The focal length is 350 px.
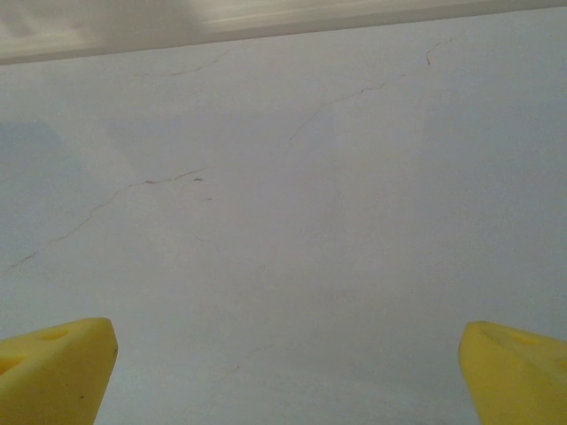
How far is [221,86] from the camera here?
0.341 metres

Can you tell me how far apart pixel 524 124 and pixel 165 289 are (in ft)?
0.832

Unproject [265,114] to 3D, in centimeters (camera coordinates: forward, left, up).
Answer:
(29.6, 1.4, 8.3)

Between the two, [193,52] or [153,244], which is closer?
[153,244]

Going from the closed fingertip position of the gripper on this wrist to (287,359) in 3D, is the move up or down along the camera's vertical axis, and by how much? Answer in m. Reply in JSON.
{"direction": "down", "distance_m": 0.036}

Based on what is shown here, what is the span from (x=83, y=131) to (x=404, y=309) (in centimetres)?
33.2

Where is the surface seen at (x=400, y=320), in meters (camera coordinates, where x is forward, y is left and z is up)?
(0.165, -0.057, -0.051)

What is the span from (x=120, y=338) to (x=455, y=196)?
0.208 m

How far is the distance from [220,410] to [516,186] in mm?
199

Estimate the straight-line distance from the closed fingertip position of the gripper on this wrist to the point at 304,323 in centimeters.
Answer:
8.3

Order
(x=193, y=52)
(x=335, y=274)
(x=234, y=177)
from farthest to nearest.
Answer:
(x=193, y=52) > (x=234, y=177) > (x=335, y=274)

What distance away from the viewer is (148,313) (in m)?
0.195

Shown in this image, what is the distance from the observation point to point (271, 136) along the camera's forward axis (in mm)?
274

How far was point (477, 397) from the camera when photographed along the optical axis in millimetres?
86

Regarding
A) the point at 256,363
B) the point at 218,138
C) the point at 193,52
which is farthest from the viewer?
the point at 193,52

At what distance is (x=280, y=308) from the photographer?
0.595 ft

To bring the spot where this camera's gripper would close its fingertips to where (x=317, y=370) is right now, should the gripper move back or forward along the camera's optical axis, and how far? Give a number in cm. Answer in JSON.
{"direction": "forward", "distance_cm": 6.4}

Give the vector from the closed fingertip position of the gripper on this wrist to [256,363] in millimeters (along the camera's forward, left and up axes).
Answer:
(72, 13, -39)

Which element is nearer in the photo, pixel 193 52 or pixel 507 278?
pixel 507 278

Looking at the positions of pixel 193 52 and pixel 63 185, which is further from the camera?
pixel 193 52

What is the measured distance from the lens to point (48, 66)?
1.554 ft

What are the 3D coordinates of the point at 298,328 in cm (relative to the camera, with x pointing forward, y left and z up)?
(17.3, -0.8, -5.8)

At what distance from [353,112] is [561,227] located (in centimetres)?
15.6

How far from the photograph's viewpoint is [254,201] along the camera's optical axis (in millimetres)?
234

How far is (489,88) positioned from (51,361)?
30.3 cm

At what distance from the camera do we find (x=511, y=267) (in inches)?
6.71

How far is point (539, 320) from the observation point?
153 millimetres
